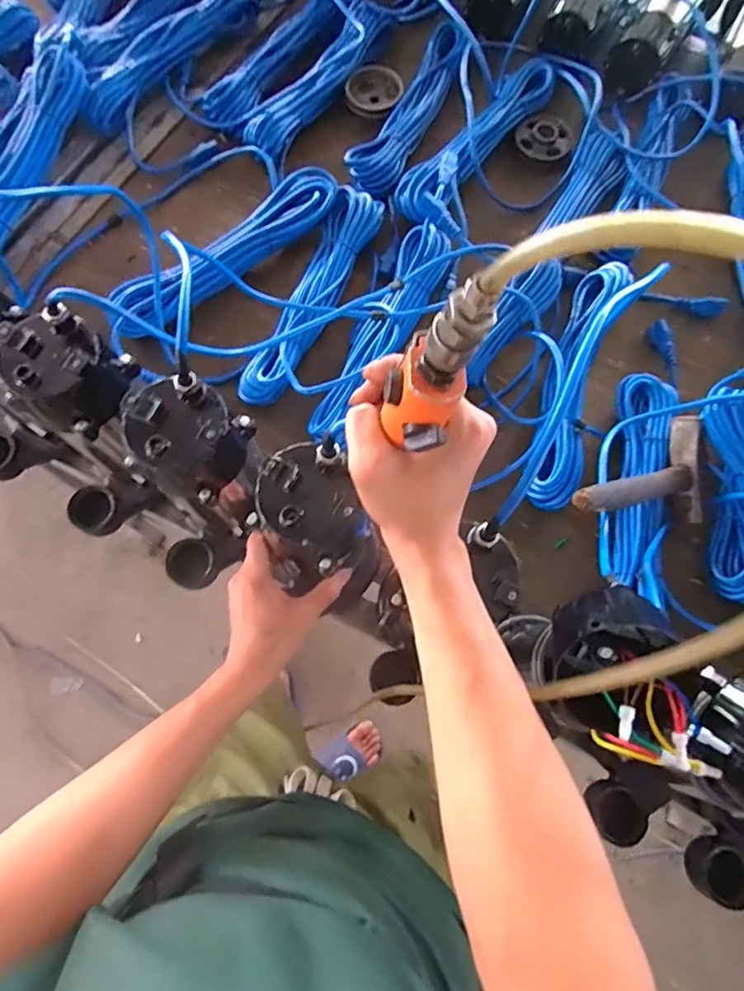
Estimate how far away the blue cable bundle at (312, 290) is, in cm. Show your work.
Edges: (367, 193), (254, 406)
True span ≈ 32.1 cm
Apparent span = √((367 - 254)² + (406 - 193)²) = 241 px
Focal length ≈ 540 px
Depth = focal length · true span / apparent span = 540 · 32.1 / 241 = 71.9 cm
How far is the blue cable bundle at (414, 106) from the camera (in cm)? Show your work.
Edges: (463, 39), (356, 186)
True span ≈ 27.5 cm
Apparent span = √((463 - 356)² + (186 - 39)²) = 182 px
Depth = focal length · true span / apparent span = 540 · 27.5 / 182 = 81.6 cm
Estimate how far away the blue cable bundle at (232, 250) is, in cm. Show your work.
Edges: (114, 326), (335, 180)
True span ≈ 35.9 cm
Apparent span = √((335 - 114)² + (326 - 180)²) = 265 px
Depth = focal length · true span / apparent span = 540 · 35.9 / 265 = 73.2 cm
